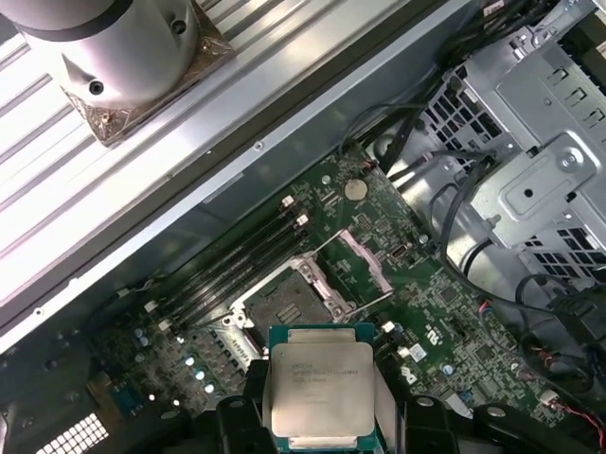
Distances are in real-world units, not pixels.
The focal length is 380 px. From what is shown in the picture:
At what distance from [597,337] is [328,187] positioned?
0.737ft

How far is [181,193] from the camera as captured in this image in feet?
0.62

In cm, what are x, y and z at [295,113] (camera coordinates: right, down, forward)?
(-0.2, -6.0, 19.0)

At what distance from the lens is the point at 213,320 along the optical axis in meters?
0.33

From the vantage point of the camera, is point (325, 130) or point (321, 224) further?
point (321, 224)

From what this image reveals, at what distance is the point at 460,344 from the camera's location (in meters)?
0.33

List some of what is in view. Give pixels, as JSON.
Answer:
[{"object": "cpu cover", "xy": [366, 260]}]

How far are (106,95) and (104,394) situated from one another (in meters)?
0.27

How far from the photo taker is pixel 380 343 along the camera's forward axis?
1.058 ft

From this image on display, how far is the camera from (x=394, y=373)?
0.461ft

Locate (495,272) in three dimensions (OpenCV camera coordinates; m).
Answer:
(0.178, 0.038, 0.342)

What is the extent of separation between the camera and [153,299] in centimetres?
32.0

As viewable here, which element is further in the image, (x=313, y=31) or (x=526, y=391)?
(x=313, y=31)

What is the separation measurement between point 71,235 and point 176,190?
0.775 feet

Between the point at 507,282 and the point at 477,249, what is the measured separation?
0.04 metres

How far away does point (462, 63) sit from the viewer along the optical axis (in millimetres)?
262

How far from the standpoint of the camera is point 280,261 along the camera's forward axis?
0.33 meters
